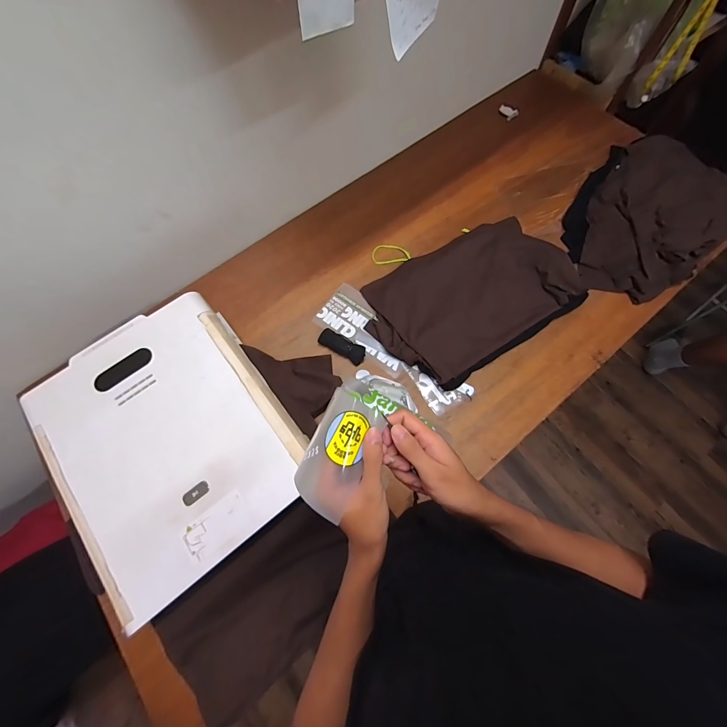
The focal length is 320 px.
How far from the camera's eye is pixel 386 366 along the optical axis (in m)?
0.830

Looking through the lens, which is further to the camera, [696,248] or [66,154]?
[696,248]

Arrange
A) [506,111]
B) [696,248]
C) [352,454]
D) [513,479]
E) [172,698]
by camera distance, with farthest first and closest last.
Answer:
1. [513,479]
2. [506,111]
3. [696,248]
4. [172,698]
5. [352,454]

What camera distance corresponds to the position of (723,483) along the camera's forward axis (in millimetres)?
1506

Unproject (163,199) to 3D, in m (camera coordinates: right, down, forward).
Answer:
(-0.507, -0.415, 0.808)

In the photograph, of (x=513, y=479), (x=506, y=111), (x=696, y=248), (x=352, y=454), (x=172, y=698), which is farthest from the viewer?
(x=513, y=479)

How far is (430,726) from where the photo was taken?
0.204 m

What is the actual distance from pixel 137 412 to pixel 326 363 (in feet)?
1.370

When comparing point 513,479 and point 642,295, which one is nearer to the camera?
point 642,295

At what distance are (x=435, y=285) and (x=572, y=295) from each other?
14.21 inches

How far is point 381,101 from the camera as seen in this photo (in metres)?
0.915

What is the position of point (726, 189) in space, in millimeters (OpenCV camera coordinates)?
(1109, -533, 975)

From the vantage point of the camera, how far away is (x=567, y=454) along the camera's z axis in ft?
4.970

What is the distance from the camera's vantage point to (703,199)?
0.949 meters

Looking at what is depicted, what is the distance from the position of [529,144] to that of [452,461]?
123.3 centimetres

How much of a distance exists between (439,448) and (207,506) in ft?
1.512

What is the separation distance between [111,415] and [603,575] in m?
0.806

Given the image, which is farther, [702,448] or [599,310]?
[702,448]

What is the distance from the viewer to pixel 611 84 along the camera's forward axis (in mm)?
1065

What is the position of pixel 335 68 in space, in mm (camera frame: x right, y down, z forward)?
(-71, -740, 802)

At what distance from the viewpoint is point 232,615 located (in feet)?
2.071

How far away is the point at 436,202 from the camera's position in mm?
1005

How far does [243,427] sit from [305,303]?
0.421m
